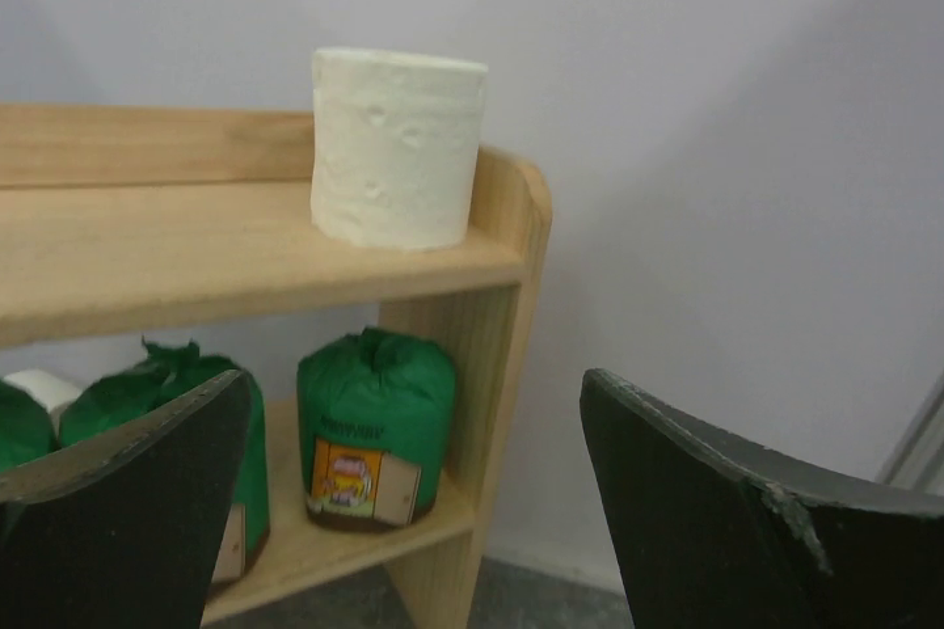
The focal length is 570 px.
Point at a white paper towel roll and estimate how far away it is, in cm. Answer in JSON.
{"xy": [397, 98], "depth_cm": 29.5}
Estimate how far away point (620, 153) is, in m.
0.485
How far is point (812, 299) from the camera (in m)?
0.493
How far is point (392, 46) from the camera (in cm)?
49.8
